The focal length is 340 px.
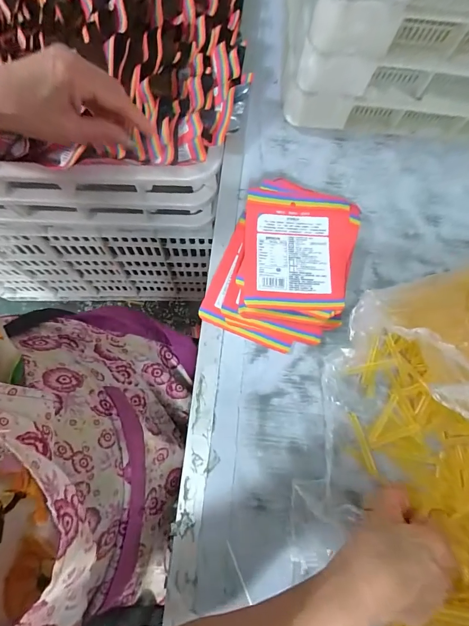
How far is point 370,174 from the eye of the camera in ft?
1.42

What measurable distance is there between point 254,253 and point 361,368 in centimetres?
17.2

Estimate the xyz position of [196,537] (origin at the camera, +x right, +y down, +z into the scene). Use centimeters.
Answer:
(-3.6, 21.4, 32.3)

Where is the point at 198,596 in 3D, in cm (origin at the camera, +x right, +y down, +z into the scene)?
(-3.3, 25.8, 30.8)

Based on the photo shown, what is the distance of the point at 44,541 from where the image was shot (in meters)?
0.21

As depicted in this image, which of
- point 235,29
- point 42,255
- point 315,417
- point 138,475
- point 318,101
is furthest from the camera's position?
point 42,255

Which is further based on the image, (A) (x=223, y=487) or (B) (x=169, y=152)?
(B) (x=169, y=152)

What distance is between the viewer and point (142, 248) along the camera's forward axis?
72.8 centimetres

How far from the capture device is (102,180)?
44.1 cm

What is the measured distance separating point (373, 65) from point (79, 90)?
29.8cm

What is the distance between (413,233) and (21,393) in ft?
1.44

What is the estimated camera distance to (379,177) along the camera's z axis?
432 mm

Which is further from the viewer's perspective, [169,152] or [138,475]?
[169,152]

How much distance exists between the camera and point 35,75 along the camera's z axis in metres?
0.27

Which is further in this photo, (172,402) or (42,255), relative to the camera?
(42,255)

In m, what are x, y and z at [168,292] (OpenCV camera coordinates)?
(-0.195, -0.061, 0.993)

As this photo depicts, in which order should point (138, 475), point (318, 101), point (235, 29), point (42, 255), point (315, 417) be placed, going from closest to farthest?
point (138, 475), point (315, 417), point (318, 101), point (235, 29), point (42, 255)

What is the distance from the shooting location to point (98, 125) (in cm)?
30.5

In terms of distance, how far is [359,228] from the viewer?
399 mm

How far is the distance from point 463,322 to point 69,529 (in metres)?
0.37

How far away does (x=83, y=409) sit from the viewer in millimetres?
297

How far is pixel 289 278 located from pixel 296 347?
0.08m

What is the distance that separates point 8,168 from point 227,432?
1.390 feet
